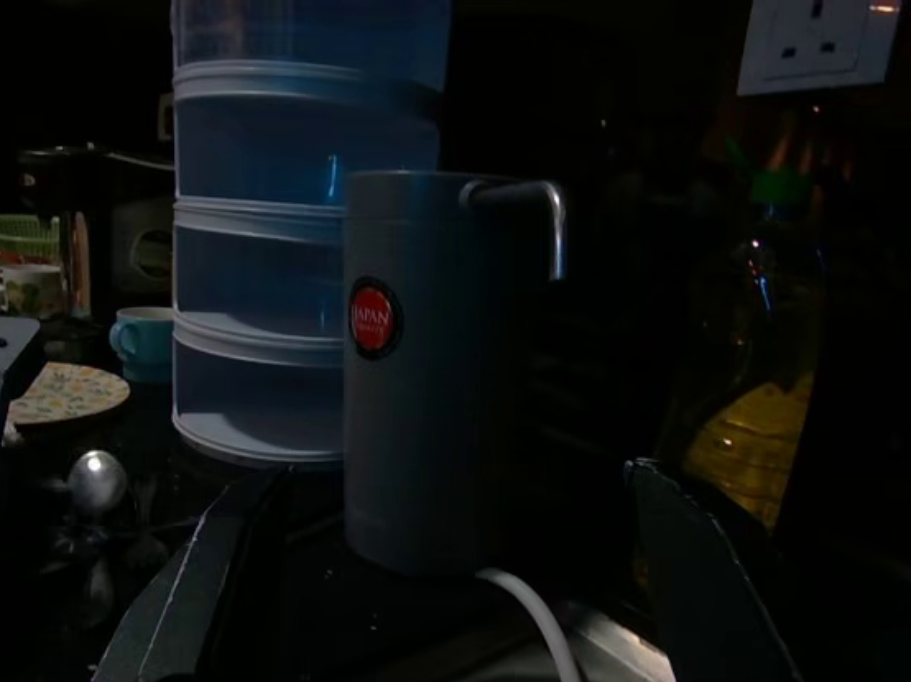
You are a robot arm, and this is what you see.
Seen from the camera, the grey thermos jug lies at a depth of 0.360 m.
The longest side of the grey thermos jug is approximately 0.232 m.
The physical width of the grey thermos jug comes out to 0.107 m.
Measured from the camera, the white hose at column 531, row 600 is 0.393 m away.
